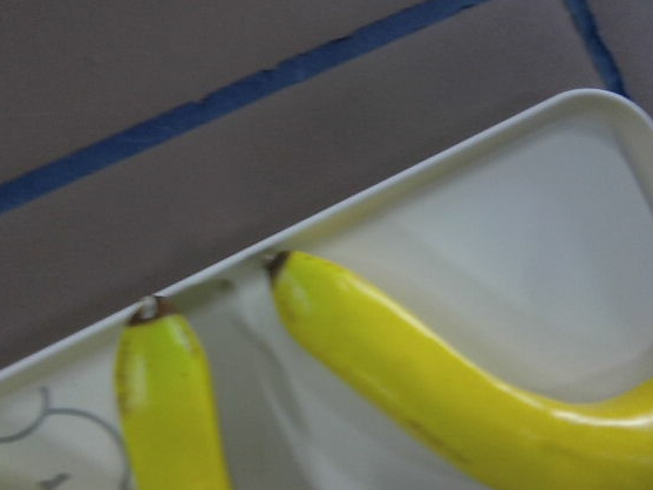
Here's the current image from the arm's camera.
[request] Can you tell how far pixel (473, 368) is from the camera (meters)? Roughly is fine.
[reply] Looks like 0.19 meters.
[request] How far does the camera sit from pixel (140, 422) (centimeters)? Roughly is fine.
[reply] Maybe 17 centimeters.
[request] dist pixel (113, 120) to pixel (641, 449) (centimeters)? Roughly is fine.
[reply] I'd say 23 centimeters.
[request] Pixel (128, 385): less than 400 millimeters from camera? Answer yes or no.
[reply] Yes
